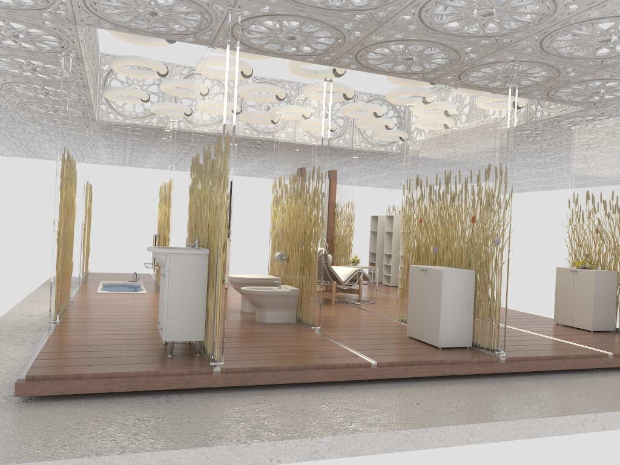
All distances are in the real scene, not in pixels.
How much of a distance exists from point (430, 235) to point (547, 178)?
394 inches

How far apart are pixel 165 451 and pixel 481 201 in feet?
11.6

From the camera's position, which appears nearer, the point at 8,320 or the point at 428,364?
the point at 428,364

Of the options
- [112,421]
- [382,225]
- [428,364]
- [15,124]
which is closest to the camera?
[112,421]

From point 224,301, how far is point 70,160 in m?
2.79

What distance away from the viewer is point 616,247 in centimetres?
648

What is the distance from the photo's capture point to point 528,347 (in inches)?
204

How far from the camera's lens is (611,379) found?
4.78 meters

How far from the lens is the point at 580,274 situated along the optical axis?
651 cm

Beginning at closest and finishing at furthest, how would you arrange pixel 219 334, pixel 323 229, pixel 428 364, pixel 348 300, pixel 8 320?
pixel 219 334
pixel 428 364
pixel 323 229
pixel 8 320
pixel 348 300

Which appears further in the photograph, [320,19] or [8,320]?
[8,320]

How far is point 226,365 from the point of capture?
3.94 m

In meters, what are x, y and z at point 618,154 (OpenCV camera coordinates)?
(3.74, -0.94, 6.52)

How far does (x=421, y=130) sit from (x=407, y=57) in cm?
97

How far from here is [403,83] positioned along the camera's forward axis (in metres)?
7.01

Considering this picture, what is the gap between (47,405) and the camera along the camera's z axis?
3367mm

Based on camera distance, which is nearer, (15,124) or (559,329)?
(559,329)

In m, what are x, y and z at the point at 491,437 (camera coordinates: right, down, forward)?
(1.17, 1.32, 3.47)

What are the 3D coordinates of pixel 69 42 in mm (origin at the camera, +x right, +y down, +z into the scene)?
(-2400, -1904, 5367)

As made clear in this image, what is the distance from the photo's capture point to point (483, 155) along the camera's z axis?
500 centimetres

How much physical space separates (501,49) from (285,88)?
20.3 ft

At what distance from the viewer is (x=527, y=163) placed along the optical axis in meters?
11.9

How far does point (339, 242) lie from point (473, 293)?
21.0ft
